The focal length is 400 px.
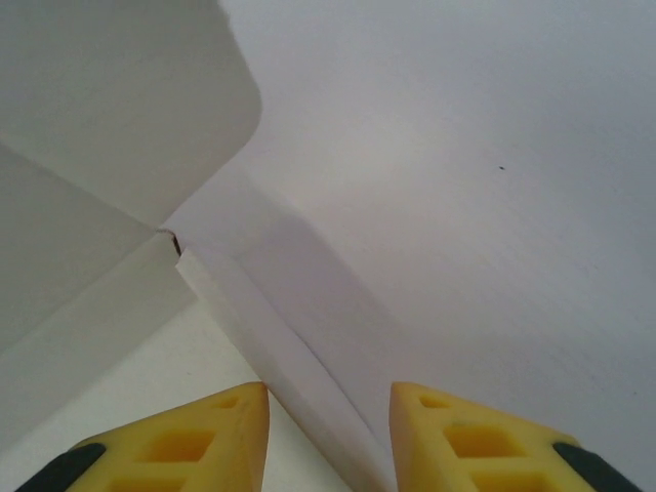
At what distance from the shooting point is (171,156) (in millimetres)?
136

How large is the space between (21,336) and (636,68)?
221 millimetres

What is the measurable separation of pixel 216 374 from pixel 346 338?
0.042 meters

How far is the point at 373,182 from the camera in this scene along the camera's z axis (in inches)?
5.13

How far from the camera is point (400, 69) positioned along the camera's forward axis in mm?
135

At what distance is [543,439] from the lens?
0.066 meters

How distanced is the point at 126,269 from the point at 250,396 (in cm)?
7.5

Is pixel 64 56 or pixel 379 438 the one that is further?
pixel 64 56

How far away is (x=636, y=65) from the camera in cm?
13.1

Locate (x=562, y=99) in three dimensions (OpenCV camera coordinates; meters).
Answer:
(0.076, -0.048, 0.130)

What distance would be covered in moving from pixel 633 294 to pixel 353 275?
0.281 feet

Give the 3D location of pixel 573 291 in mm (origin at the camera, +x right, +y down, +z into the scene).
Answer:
(75, 14, 122)

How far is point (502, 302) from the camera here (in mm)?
123

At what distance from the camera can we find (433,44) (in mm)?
136

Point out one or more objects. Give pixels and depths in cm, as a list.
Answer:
- box [309,359]: 12.1 cm

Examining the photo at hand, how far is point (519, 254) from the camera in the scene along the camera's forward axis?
0.124 meters

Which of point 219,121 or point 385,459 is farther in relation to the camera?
point 219,121

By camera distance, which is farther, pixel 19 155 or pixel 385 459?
pixel 19 155
